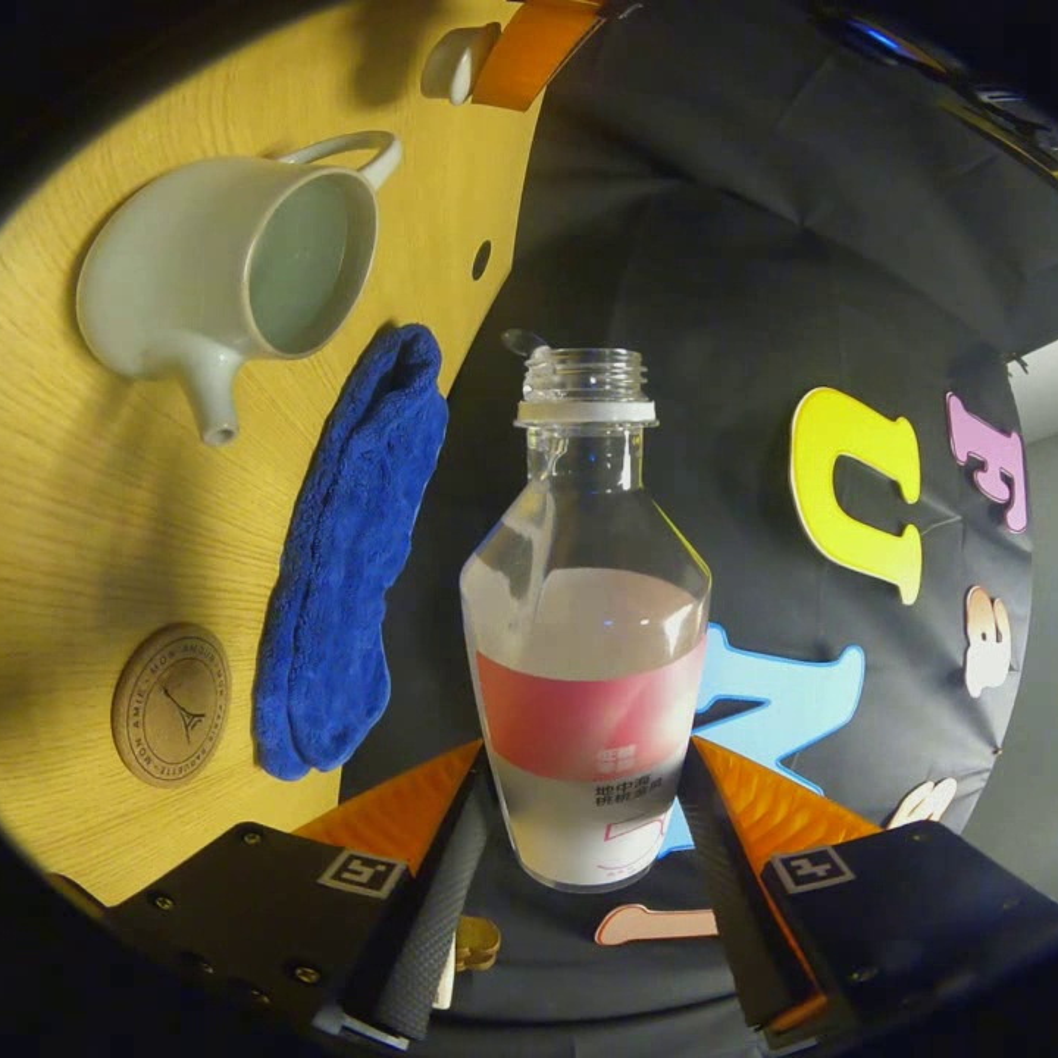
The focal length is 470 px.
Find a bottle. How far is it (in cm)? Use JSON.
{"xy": [584, 585], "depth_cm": 8.7}
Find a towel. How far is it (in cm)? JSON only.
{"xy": [322, 678], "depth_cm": 25.5}
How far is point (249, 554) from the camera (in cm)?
19.9
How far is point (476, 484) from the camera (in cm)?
53.6
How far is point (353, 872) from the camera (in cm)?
5.7
